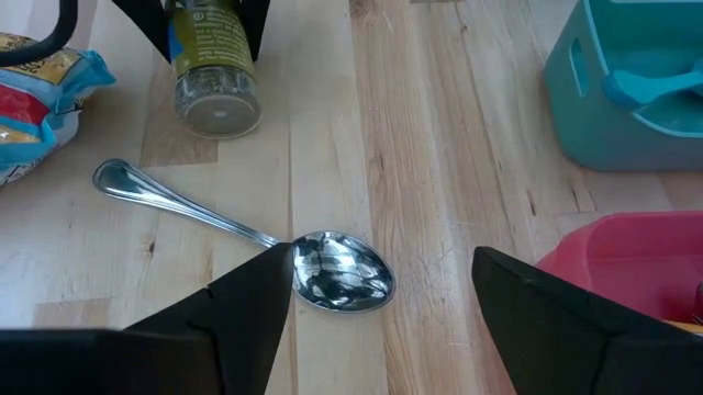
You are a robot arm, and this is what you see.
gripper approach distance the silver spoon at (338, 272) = 0.06 metres
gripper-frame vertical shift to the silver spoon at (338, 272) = 0.04 metres down
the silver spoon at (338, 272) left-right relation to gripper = left
